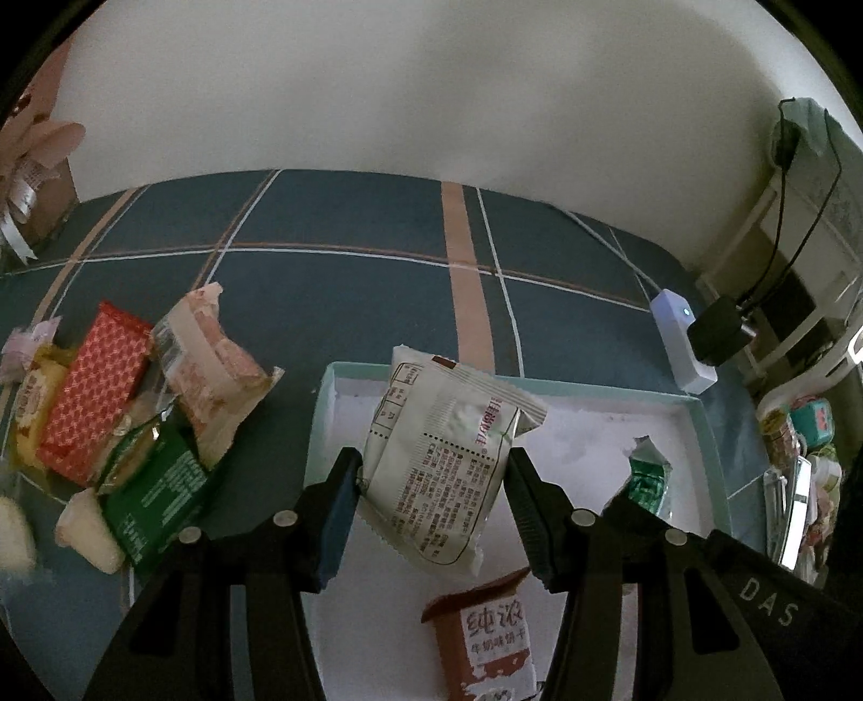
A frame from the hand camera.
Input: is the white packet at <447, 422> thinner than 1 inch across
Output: no
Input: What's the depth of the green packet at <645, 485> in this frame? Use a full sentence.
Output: The distance from the camera to the green packet at <645, 485> is 5.0 inches.
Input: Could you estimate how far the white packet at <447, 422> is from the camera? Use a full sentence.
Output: In this image, the depth of the white packet at <447, 422> is roughly 4.4 inches.
